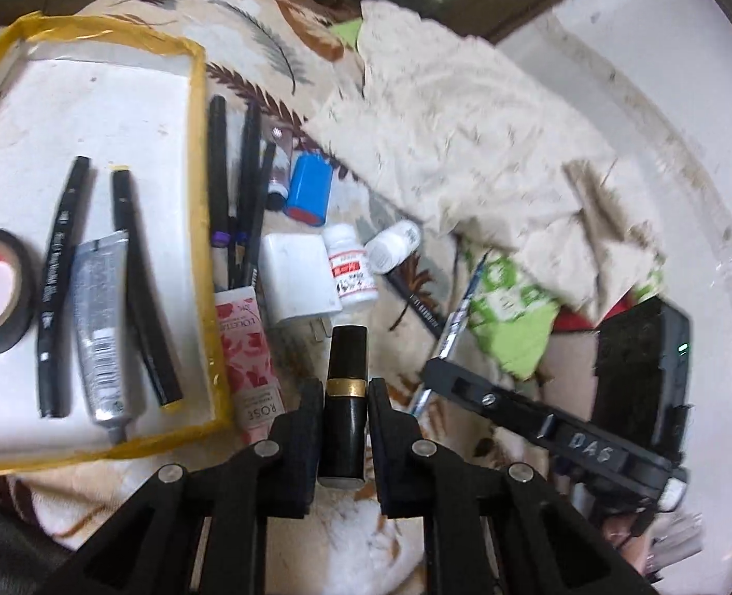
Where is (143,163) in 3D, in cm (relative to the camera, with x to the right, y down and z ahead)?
(-14.5, -9.1, 16.0)

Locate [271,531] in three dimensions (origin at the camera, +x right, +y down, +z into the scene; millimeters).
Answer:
(-51, 132, 139)

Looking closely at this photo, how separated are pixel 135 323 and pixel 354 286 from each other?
0.137m

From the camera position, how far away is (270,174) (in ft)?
0.721

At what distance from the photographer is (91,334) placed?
111mm

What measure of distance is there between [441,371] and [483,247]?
0.236 m

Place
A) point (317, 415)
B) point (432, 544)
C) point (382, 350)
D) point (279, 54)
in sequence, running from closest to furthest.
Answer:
1. point (432, 544)
2. point (317, 415)
3. point (382, 350)
4. point (279, 54)

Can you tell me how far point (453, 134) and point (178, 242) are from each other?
30.9cm

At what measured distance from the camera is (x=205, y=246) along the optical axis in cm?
15.0

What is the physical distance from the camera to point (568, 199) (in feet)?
1.030

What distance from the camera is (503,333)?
337 mm

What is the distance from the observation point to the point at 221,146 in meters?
0.203

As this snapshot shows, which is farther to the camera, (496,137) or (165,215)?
(496,137)

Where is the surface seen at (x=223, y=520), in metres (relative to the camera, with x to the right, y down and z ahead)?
(-0.029, 0.046, 0.049)

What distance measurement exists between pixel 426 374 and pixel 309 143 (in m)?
0.238

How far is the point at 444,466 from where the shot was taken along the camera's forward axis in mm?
70

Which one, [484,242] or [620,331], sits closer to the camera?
[620,331]

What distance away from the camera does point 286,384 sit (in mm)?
189

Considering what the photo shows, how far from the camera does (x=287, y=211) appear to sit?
23.2 centimetres

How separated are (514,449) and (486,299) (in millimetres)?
181

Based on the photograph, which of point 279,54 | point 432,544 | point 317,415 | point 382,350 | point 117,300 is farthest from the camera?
point 279,54

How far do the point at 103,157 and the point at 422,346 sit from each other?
296 mm
